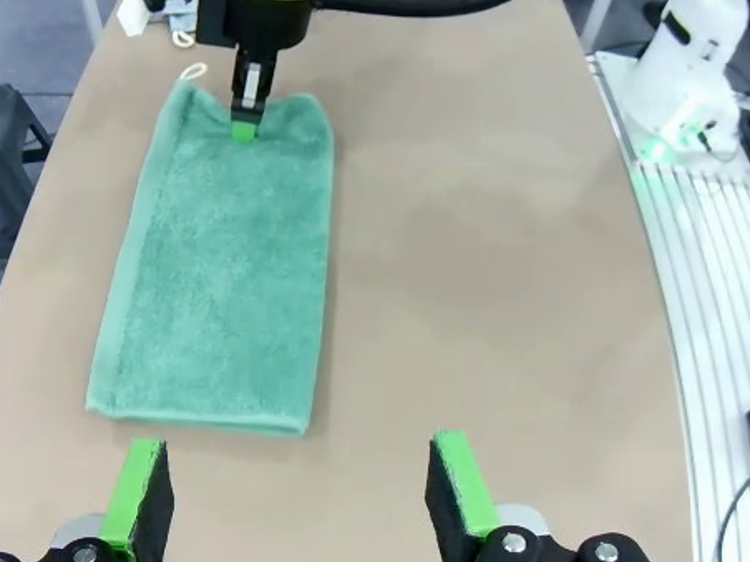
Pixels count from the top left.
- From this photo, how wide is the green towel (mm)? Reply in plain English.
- Best guess: 178 millimeters.
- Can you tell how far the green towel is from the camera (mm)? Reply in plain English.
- The camera is 467 millimeters from the green towel.
